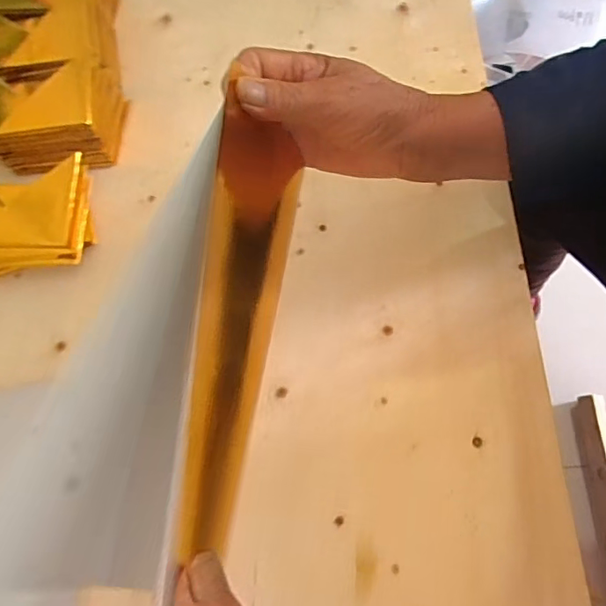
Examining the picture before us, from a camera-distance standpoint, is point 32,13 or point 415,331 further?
point 32,13

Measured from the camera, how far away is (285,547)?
1.207 feet

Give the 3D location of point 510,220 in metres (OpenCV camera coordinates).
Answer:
(0.177, -0.070, 0.409)

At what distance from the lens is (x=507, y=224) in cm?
41.0

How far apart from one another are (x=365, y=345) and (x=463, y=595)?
0.17 metres

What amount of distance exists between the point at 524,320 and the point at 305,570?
23.4 centimetres

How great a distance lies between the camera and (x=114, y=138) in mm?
490

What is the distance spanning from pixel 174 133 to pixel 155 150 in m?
0.03

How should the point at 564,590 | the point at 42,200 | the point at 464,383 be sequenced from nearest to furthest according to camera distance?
the point at 564,590, the point at 464,383, the point at 42,200

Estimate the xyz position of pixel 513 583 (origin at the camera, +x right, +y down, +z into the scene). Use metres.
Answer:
(0.135, 0.176, 0.320)

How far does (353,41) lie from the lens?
516 mm

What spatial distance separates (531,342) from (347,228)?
0.583 feet

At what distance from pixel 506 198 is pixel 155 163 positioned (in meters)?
0.32

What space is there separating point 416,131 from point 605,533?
25.41 inches

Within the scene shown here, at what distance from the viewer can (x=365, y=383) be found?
387 mm

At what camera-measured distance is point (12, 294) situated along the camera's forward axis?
0.48 metres

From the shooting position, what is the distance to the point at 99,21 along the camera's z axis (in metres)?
0.53

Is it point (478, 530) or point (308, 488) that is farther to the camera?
point (308, 488)

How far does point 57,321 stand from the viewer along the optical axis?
0.46m

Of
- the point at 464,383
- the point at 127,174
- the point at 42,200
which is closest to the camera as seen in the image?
the point at 464,383

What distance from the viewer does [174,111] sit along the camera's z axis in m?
0.52

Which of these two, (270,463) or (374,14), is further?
(374,14)

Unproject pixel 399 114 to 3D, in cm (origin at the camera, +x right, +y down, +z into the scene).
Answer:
(5.9, -11.1, 29.3)
